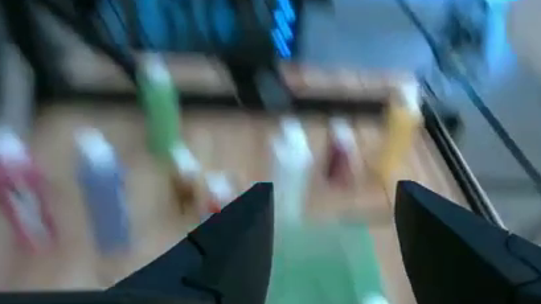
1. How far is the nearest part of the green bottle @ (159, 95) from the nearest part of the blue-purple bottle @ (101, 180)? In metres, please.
0.149
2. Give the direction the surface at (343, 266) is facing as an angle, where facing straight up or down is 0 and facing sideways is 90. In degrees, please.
1
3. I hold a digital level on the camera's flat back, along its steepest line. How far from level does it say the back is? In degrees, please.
48
